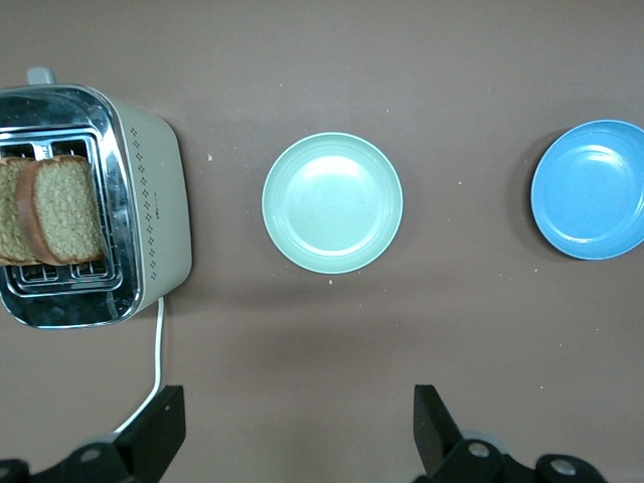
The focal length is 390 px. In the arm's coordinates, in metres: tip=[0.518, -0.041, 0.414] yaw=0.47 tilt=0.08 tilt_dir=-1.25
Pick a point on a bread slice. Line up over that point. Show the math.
Bread slice: pixel (54, 190)
Spot straight below the gripper: (321, 240)
Gap right in the picture ≈ -0.246 m
Gap up in the picture ≈ 0.083 m
Picture right, in the arm's axes = (cos(yaw), sin(yaw)) = (cos(0.47), sin(0.47)) = (0.892, 0.453)
Picture up, in the arm's axes = (-sin(yaw), cos(yaw)) = (-0.453, 0.892)
Move = gap right · picture right + gap up · picture up = -0.246 · (0.892, 0.453) + 0.083 · (-0.453, 0.892) = (-0.257, -0.037) m
New position = tip + move = (0.518, -0.041) + (-0.257, -0.037) = (0.261, -0.078) m
Length of the move = √((-0.257)² + (-0.037)²) = 0.260 m
Already lined up (within 0.02 m)? 0.260 ≥ 0.02, so no
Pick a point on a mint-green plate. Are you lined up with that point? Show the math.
Mint-green plate: pixel (332, 200)
Spot straight below the gripper: (321, 240)
Gap right in the picture ≈ 0.017 m
Gap up in the picture ≈ 0.058 m
Picture right, in the arm's axes = (cos(yaw), sin(yaw)) = (cos(0.47), sin(0.47)) = (0.892, 0.453)
Picture up, in the arm's axes = (-sin(yaw), cos(yaw)) = (-0.453, 0.892)
Move = gap right · picture right + gap up · picture up = 0.017 · (0.892, 0.453) + 0.058 · (-0.453, 0.892) = (-0.011, 0.059) m
New position = tip + move = (0.518, -0.041) + (-0.011, 0.059) = (0.507, 0.018) m
Length of the move = √((-0.011)² + 0.059²) = 0.060 m
Lined up (within 0.02 m)? 0.060 ≥ 0.02, so no
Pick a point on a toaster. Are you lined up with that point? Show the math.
Toaster: pixel (50, 120)
Spot straight below the gripper: (321, 240)
Gap right in the picture ≈ -0.258 m
Gap up in the picture ≈ 0.151 m
Picture right, in the arm's axes = (cos(yaw), sin(yaw)) = (cos(0.47), sin(0.47)) = (0.892, 0.453)
Picture up, in the arm's axes = (-sin(yaw), cos(yaw)) = (-0.453, 0.892)
Move = gap right · picture right + gap up · picture up = -0.258 · (0.892, 0.453) + 0.151 · (-0.453, 0.892) = (-0.299, 0.018) m
New position = tip + move = (0.518, -0.041) + (-0.299, 0.018) = (0.219, -0.023) m
Length of the move = √((-0.299)² + 0.018²) = 0.300 m
Lined up (within 0.02 m)? 0.300 ≥ 0.02, so no
